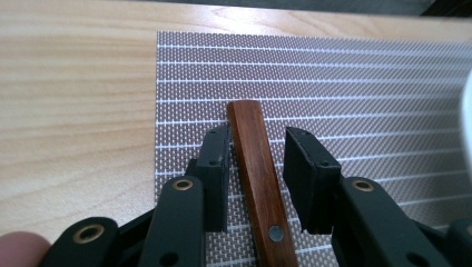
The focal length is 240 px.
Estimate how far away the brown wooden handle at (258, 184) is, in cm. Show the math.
Actual size ≈ 1.3 cm
Edge pixels: (243, 188), (278, 180)
Size in the image = √((278 − 243)² + (188 − 180)²) = 36 px
Distance from the camera = focal length × actual size / size in the image = 240 × 1.3 / 36 = 8.7 cm
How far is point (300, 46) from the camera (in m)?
0.16
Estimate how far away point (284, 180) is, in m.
0.09
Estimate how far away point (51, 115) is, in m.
0.11
